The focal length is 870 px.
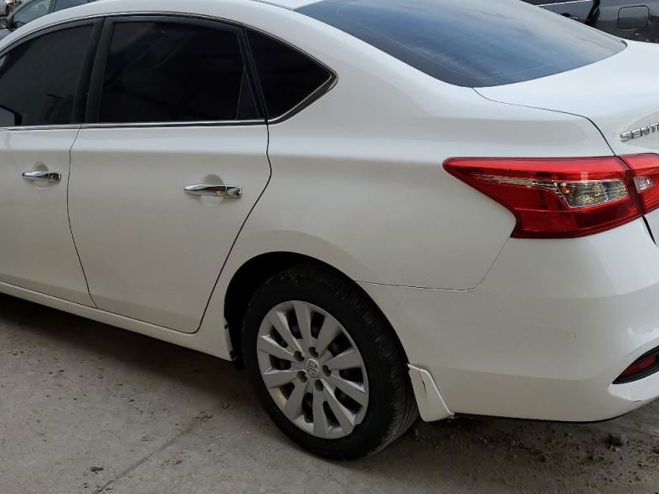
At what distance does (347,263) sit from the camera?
8.78ft

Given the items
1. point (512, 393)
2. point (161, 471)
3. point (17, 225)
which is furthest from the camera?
point (17, 225)

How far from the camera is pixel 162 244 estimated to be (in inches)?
128

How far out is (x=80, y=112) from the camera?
3590 mm

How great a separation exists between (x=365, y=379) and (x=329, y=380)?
0.16 m

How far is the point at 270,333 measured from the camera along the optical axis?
306 centimetres

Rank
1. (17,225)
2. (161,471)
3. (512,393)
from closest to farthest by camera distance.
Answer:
(512,393), (161,471), (17,225)

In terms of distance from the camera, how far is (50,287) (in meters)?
3.86

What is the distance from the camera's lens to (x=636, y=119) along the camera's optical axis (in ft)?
8.11

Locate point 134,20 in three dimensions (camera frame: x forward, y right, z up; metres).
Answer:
(3.47, -0.79, 0.91)

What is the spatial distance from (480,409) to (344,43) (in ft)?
4.05

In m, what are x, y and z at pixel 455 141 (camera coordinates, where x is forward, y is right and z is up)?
(2.51, 0.36, 0.30)

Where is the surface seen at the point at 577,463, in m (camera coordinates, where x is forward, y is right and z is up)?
(3.04, 0.85, -0.74)

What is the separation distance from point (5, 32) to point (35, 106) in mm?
10693

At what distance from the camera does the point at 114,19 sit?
3544mm

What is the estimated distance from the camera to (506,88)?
2690 mm

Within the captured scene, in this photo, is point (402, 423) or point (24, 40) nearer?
point (402, 423)

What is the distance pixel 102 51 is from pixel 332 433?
1.81 meters

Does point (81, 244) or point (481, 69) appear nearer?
point (481, 69)

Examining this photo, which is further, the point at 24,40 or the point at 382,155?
the point at 24,40

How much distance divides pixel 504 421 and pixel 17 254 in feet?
7.43

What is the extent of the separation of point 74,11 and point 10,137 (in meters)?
0.64

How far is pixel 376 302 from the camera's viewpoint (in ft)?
8.77
